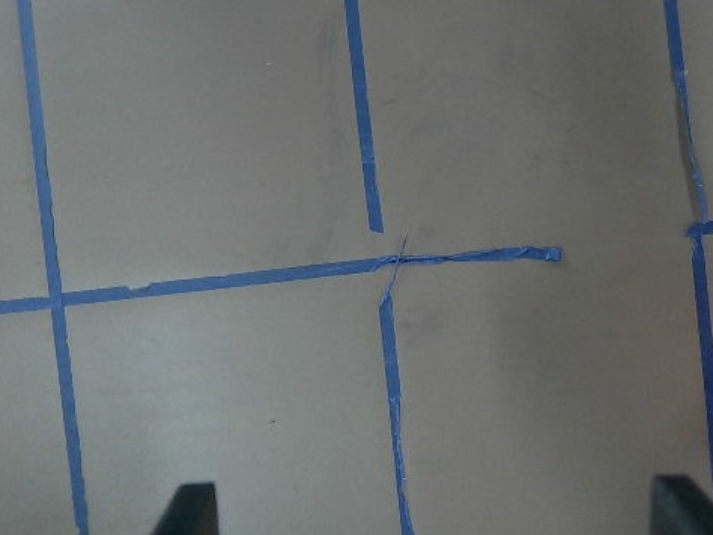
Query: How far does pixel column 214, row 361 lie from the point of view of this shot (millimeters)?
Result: approximately 532 mm
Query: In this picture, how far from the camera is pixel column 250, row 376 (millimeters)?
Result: approximately 532 mm
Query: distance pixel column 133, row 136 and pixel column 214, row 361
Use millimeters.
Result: approximately 180 mm
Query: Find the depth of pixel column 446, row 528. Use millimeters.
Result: approximately 534 mm
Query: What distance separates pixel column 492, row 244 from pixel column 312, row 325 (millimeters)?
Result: approximately 149 mm
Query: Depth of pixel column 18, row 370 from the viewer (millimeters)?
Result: approximately 536 mm
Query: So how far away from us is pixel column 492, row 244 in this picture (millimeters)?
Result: approximately 522 mm
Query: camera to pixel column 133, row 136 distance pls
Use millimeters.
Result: approximately 524 mm
